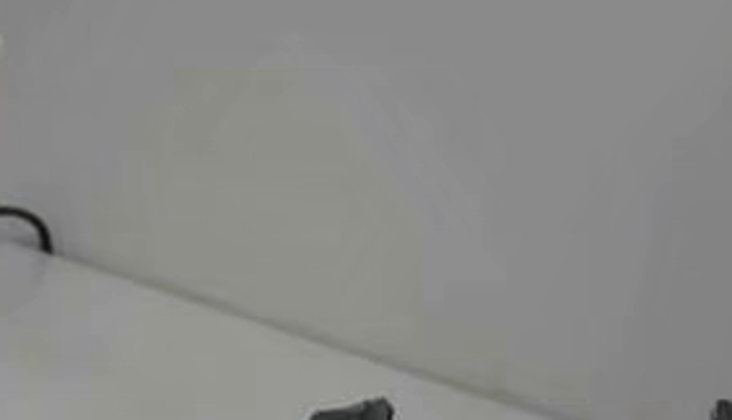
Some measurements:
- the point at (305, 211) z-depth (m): 0.596
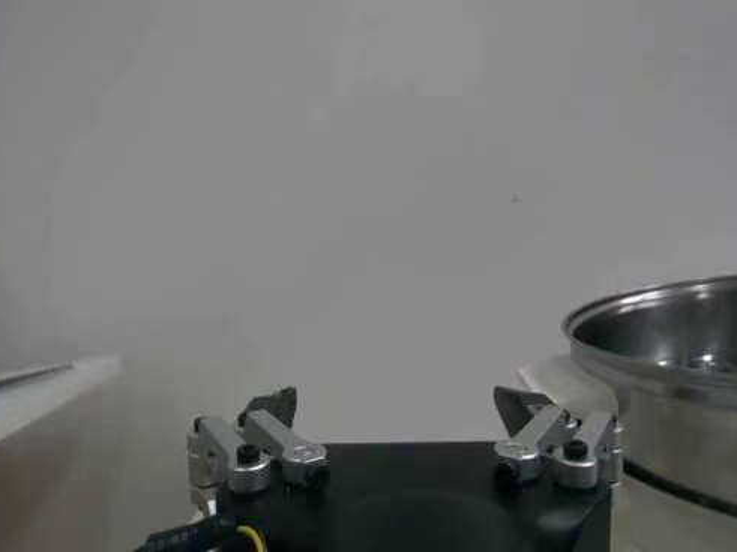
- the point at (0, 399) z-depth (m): 0.471
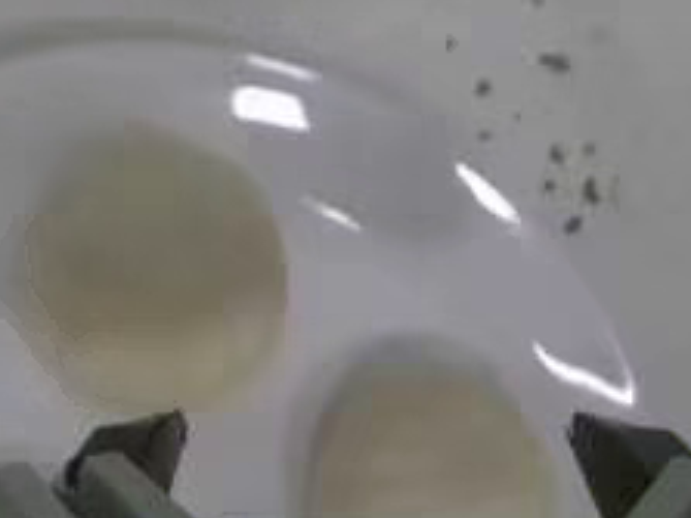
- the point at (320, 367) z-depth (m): 0.334
